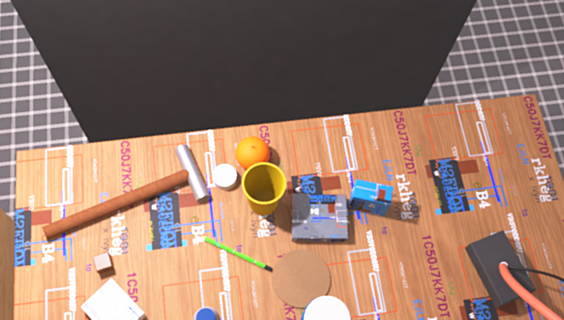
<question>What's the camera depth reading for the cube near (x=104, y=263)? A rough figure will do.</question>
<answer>The camera is 1.2 m from the cube near (x=104, y=263).</answer>
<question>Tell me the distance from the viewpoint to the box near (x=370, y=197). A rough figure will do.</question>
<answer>The box near (x=370, y=197) sits about 1.2 m away.</answer>
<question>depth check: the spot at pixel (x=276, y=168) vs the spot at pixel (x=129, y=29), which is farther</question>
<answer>The spot at pixel (x=129, y=29) is the farther one.</answer>
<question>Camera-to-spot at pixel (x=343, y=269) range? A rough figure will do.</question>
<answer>The camera is 1.2 m from the spot at pixel (x=343, y=269).</answer>
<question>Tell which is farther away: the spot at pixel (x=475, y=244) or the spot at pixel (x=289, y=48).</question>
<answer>The farther one is the spot at pixel (x=289, y=48).</answer>
